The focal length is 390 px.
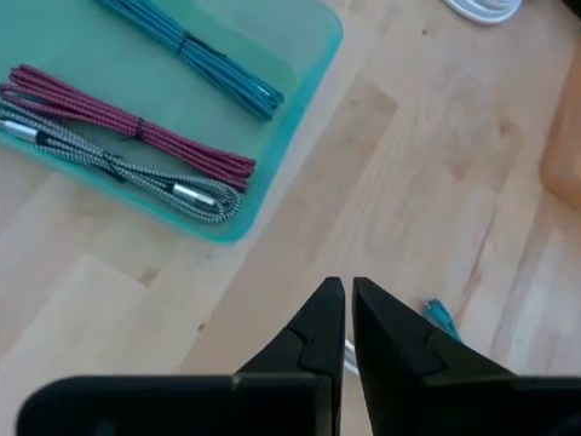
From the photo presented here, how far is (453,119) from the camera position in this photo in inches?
15.22

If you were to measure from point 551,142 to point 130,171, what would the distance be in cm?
43.0

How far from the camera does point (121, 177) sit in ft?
0.883

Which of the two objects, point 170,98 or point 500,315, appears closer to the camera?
point 170,98

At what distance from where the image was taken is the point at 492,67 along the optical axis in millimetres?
417

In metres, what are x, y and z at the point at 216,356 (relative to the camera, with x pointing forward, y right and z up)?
(0.278, -0.052, -0.098)

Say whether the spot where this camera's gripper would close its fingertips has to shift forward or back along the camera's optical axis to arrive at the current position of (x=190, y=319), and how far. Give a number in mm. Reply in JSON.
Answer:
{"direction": "forward", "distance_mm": 169}

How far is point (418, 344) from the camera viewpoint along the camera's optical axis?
6.6cm

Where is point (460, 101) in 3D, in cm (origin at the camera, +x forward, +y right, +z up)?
(39.4, 17.5, 12.0)

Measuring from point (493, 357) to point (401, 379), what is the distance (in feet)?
1.143

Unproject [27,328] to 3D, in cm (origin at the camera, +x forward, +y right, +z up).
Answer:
(24.7, -16.2, -6.8)

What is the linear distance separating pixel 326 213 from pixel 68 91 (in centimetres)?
20.2

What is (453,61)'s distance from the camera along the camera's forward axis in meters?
0.400

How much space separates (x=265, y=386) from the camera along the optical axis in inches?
1.38

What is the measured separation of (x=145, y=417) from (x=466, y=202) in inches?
15.17

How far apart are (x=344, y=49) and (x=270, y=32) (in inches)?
2.79

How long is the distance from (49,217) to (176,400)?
270 mm

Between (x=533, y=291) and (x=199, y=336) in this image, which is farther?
(x=533, y=291)

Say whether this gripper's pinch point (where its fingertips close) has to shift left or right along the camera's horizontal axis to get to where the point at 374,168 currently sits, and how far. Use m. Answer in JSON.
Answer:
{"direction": "right", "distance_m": 0.060}

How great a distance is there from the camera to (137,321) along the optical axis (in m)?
0.267

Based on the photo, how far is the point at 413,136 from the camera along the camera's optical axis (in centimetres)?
36.7

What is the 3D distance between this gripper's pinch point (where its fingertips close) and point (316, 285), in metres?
0.205

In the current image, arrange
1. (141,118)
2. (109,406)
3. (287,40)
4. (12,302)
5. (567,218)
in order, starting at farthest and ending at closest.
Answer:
(567,218) → (287,40) → (141,118) → (12,302) → (109,406)

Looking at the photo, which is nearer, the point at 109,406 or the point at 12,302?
the point at 109,406

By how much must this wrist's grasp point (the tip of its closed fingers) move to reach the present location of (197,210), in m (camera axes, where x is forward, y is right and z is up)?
(0.171, -0.080, 0.026)

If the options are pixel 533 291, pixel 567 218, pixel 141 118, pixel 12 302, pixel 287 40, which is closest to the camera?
pixel 12 302

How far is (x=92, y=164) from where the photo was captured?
0.263 m
